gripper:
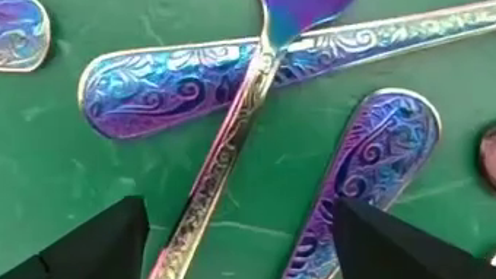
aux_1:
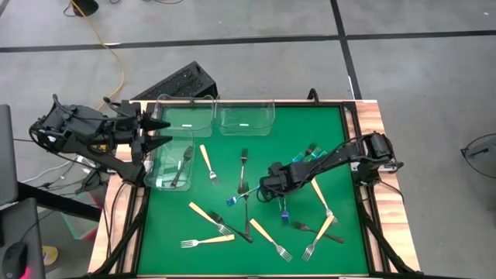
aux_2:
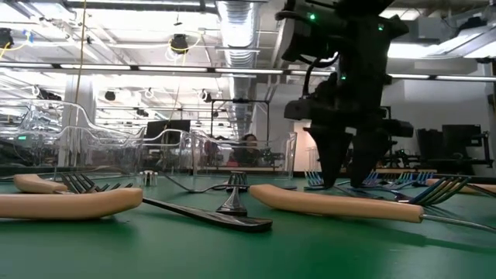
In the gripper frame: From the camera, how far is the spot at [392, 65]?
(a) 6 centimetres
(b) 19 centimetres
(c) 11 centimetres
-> (c)
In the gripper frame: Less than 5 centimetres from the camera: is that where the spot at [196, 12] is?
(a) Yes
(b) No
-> (b)
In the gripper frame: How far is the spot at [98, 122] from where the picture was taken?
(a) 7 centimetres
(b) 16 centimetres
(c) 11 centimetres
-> (c)
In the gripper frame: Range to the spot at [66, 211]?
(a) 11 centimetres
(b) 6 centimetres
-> (a)
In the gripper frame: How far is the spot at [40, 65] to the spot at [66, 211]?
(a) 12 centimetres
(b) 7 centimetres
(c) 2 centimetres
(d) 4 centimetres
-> (d)
